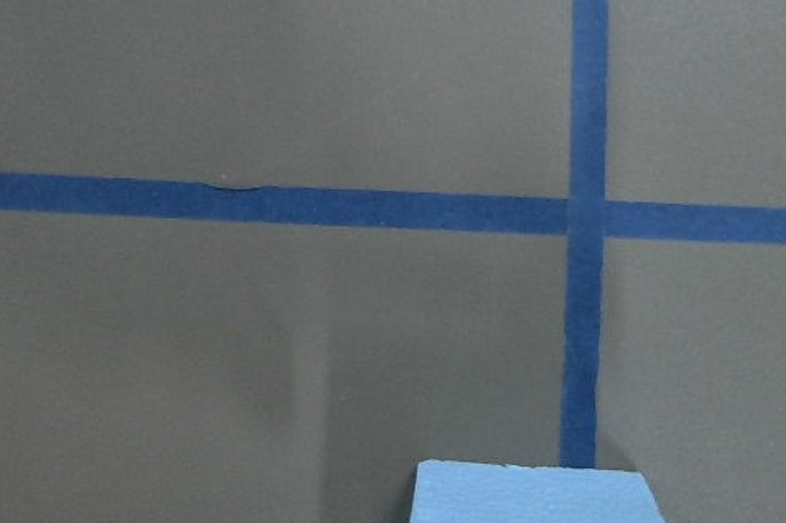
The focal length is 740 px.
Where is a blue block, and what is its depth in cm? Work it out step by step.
Location: (474, 510)
Edge pixels: (413, 509), (656, 509)
Apparent size = 656 - 413 = 243 px
Actual size ~ 5.6 cm
Depth = focal length * actual size / apparent size = 740 * 5.6 / 243 = 17.1 cm
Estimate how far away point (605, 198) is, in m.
0.20
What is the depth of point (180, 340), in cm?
19.7
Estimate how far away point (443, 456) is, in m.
0.20
